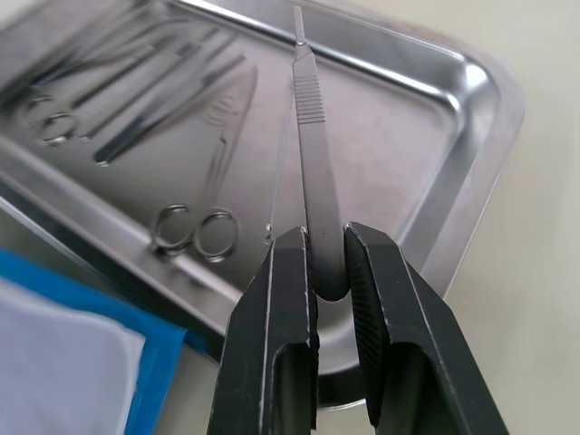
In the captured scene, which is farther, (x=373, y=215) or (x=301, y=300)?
(x=373, y=215)

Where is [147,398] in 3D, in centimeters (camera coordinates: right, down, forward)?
(-4.7, 6.1, 11.7)

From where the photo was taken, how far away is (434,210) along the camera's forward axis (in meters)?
0.165

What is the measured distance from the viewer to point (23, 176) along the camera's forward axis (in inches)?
7.23

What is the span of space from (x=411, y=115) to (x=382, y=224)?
0.254ft

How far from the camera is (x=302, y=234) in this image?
0.297ft

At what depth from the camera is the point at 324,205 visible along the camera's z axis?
0.098 metres

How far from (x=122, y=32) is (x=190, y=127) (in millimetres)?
116

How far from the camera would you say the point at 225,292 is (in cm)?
15.6

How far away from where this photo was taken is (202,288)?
0.509 ft

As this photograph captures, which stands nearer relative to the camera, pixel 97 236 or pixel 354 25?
pixel 97 236

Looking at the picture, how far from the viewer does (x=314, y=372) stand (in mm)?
61

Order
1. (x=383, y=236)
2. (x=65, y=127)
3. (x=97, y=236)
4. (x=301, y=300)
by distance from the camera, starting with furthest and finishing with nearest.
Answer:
(x=65, y=127)
(x=97, y=236)
(x=383, y=236)
(x=301, y=300)

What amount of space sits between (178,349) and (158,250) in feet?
0.188

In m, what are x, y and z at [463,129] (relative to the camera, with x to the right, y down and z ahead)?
(0.096, -0.047, 0.194)

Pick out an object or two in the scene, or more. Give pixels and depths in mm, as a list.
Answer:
- slim steel instrument (313, 135): 113 mm

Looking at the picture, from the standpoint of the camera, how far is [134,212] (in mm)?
179

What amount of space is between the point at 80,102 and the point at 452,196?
8.82 inches
